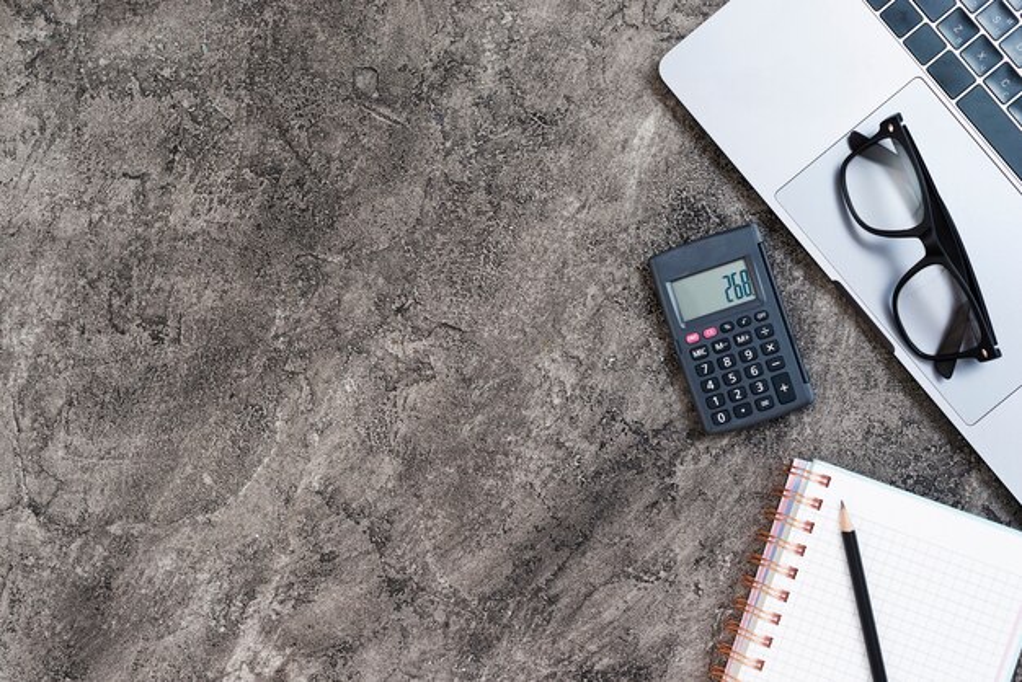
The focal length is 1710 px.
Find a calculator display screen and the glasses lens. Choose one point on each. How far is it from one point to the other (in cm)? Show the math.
Calculator display screen: at (714, 289), depth ~ 93.7 cm
Glasses lens: at (885, 186), depth ~ 92.1 cm
Gap across the image ~ 10.6 cm
Depth gap = 93.7 - 92.1 = 1.6 cm
Straight-line distance = sqrt(gap across the image**2 + depth gap**2) = sqrt(10.6**2 + 1.6**2) = 10.7 cm
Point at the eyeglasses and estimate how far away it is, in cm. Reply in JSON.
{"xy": [942, 265], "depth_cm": 90.5}
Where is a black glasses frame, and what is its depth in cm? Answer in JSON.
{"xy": [931, 239], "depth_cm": 90.0}
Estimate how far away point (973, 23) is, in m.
0.899
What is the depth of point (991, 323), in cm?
91.1
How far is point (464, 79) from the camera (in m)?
0.955
